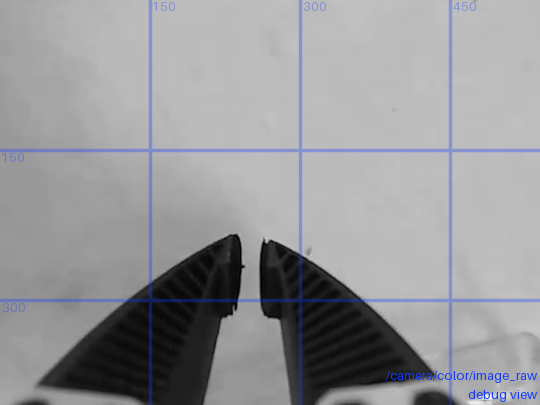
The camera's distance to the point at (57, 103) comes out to 15.1 centimeters.
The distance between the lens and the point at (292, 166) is 15.6 centimeters.
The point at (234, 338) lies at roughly 17.0 centimeters from the camera.
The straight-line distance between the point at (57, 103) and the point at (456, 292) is 14.1 centimeters.
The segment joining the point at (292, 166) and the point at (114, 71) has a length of 6.1 centimeters.
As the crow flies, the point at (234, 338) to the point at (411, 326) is 6.0 centimeters.
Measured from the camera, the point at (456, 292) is 16.6 centimeters away.
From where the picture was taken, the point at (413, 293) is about 16.6 centimeters away.
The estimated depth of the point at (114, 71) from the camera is 14.8 centimeters.
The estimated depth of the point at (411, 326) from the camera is 16.9 centimeters.
